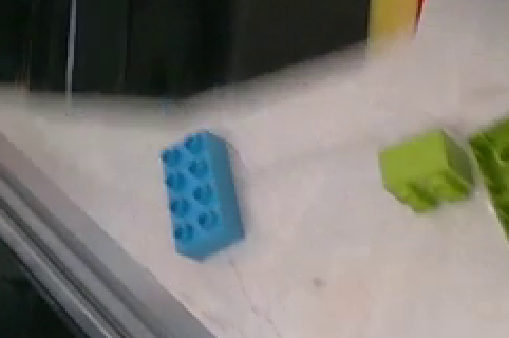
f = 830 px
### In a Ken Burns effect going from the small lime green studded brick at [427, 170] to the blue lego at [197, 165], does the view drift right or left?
left

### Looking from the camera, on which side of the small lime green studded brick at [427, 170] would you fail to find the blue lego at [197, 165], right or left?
right

